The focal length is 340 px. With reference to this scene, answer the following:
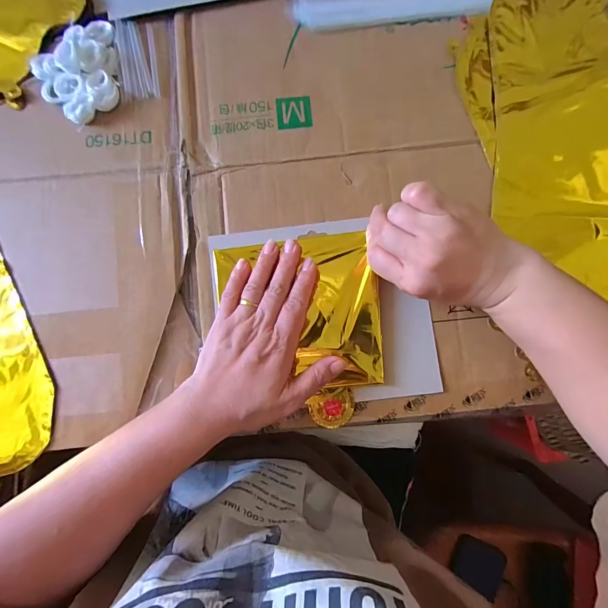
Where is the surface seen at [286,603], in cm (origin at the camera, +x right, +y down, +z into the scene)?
(-1.0, 17.8, 20.0)

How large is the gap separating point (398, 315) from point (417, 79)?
9.06 inches

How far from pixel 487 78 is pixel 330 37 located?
16.0cm

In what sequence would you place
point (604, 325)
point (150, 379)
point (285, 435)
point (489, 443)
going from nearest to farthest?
1. point (604, 325)
2. point (150, 379)
3. point (285, 435)
4. point (489, 443)

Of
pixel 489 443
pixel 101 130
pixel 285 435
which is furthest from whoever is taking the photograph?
pixel 489 443

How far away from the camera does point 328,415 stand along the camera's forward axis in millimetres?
295

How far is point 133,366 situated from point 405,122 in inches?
13.36

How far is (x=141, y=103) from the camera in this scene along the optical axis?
0.334m

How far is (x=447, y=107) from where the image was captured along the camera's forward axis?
323 millimetres

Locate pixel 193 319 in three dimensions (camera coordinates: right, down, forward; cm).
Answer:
(-10.2, 1.4, 31.1)

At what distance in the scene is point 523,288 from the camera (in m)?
0.240

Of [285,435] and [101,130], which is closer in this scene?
[101,130]

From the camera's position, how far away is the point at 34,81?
339mm

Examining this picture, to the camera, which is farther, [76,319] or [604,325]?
[76,319]

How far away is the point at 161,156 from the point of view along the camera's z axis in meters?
0.327

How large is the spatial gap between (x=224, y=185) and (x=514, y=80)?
29.7 centimetres

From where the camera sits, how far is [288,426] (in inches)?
11.73

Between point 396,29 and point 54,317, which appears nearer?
point 54,317

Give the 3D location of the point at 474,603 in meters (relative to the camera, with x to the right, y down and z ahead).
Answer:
(0.113, 0.198, 0.223)

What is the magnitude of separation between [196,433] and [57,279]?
20.3 centimetres

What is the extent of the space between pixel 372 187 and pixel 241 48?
7.69 inches

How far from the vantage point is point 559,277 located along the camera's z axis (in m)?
0.239

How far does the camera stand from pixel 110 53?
0.333 metres
